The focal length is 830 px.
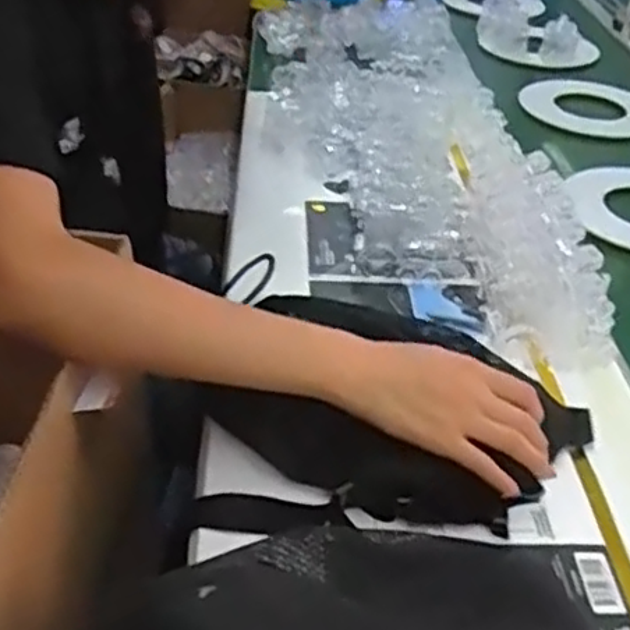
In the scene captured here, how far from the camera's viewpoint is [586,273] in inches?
26.73

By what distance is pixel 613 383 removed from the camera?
2.251 ft

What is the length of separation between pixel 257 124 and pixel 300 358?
1.909 ft

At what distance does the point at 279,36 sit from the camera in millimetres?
1250

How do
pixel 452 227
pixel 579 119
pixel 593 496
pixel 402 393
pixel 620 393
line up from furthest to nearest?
pixel 579 119
pixel 452 227
pixel 620 393
pixel 593 496
pixel 402 393

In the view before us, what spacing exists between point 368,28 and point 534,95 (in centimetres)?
26.5

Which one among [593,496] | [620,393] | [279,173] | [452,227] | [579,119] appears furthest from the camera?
[579,119]

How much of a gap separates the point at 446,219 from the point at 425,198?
0.028 metres

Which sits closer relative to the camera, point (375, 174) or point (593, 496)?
point (593, 496)

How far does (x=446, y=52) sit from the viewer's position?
107.9 centimetres

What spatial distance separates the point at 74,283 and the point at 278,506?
0.647 ft

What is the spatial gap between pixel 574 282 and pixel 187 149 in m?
1.150

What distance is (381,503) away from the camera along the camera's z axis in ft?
1.856

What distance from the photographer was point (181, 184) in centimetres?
158.6

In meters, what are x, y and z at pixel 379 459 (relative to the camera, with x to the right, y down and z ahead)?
(0.044, 0.097, 0.574)

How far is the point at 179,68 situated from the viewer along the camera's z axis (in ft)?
5.672

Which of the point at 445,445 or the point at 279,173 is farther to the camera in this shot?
the point at 279,173

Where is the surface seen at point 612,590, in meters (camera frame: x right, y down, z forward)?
(0.184, 0.169, 0.527)

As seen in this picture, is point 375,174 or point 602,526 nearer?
point 602,526

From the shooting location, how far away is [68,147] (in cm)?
79.3

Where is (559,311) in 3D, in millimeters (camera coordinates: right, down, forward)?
(199, -4, 677)

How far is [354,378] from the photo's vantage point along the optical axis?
530 millimetres

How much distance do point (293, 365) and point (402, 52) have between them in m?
0.805
